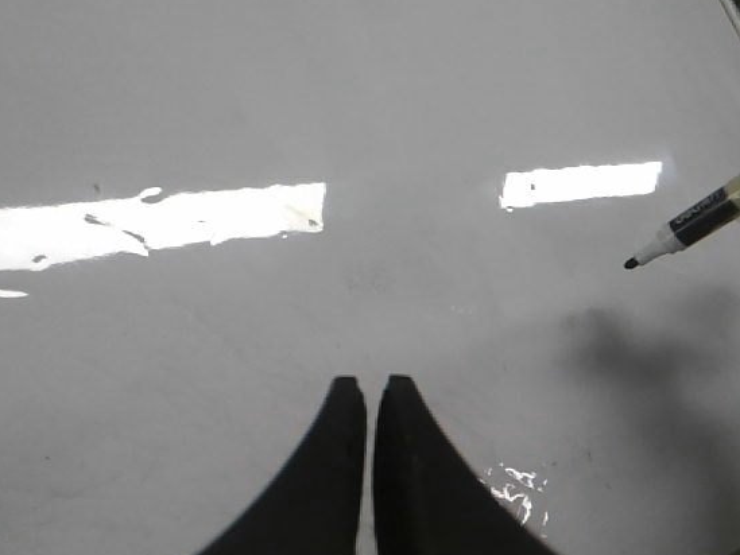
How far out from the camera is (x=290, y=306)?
273 mm

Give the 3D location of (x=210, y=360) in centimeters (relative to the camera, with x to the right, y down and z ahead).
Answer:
(-5.9, 3.1, 25.2)

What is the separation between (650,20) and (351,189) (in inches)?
12.31

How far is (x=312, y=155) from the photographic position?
0.980 feet

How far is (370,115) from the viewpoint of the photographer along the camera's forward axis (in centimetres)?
32.2

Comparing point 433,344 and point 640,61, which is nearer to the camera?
point 433,344

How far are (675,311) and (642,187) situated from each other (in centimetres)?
7.9

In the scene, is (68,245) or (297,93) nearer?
(68,245)

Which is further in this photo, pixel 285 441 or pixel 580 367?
pixel 580 367

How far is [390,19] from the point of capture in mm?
346

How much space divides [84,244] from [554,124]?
0.269m

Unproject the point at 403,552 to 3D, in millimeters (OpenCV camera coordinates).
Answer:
(4, 30, 74)

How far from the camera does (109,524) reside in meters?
0.222

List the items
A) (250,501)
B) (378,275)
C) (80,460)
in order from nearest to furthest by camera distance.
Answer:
1. (80,460)
2. (250,501)
3. (378,275)

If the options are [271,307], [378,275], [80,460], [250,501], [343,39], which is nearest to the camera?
[80,460]

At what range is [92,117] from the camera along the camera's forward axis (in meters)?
0.255

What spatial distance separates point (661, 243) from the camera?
0.328m

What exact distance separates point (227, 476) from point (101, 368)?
0.191 feet

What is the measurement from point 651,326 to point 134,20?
11.95 inches

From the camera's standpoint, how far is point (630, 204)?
39.7 centimetres

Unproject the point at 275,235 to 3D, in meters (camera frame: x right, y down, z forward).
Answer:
(-0.040, -0.018, 0.279)

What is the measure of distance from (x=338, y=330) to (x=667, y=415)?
0.628 feet

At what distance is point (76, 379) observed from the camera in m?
0.229
